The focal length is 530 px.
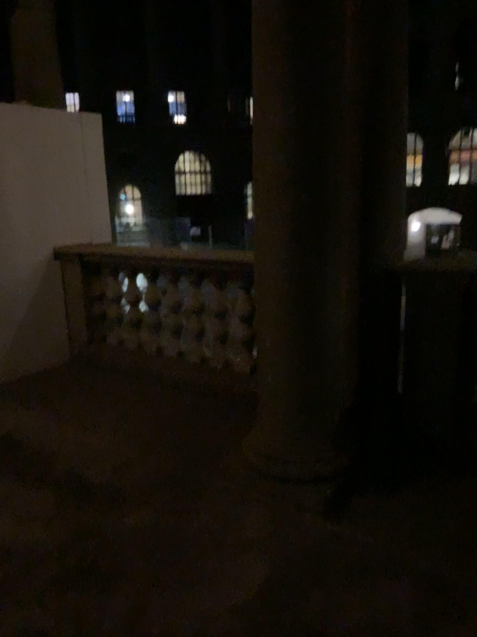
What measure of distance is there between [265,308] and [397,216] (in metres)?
0.96

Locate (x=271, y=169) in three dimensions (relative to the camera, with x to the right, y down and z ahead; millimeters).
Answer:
(138, -589, 2211)

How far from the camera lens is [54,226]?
4.40 metres

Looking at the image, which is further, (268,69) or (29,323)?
(29,323)

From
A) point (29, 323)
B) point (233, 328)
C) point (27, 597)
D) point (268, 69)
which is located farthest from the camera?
point (29, 323)

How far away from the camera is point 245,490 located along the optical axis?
247 centimetres

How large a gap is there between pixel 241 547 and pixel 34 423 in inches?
71.9

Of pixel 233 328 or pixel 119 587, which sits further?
pixel 233 328

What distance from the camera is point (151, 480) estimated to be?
2.64m

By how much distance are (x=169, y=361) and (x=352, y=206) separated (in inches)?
75.5

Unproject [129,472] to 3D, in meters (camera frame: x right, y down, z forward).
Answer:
(-0.55, 0.82, 2.72)

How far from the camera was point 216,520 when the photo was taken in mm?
2305

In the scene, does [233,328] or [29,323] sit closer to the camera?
[233,328]

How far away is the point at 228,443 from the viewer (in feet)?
9.99

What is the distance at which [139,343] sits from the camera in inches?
166

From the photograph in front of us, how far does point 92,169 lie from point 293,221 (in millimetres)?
2916

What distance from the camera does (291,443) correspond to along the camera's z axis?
2.44 m

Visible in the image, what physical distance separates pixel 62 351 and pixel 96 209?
1.27 metres

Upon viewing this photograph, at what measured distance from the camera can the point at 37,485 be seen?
2631 mm

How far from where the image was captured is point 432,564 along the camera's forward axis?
1986mm

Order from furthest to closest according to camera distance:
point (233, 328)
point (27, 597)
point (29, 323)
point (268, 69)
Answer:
point (29, 323), point (233, 328), point (268, 69), point (27, 597)

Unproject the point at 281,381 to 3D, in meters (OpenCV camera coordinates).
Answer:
(0.20, 0.31, 2.40)

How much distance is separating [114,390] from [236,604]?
7.57 ft
